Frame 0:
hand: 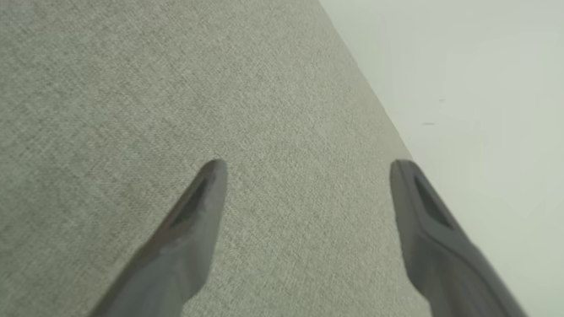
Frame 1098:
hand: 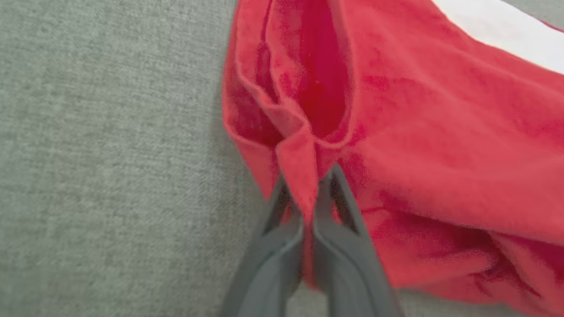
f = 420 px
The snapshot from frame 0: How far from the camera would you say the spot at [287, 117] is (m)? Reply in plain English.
Approximately 0.240m.

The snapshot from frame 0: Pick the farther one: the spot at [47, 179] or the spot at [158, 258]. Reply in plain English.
The farther one is the spot at [47, 179].

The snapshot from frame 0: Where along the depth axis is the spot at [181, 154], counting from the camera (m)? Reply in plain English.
That's 0.173m.

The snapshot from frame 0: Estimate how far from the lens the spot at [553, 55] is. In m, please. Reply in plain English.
Around 0.529m.

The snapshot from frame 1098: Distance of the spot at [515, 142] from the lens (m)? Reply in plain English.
Around 0.156m.

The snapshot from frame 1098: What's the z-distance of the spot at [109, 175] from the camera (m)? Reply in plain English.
Maybe 0.106m.

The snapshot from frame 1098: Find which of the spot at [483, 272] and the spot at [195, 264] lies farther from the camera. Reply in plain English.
That would be the spot at [483, 272].

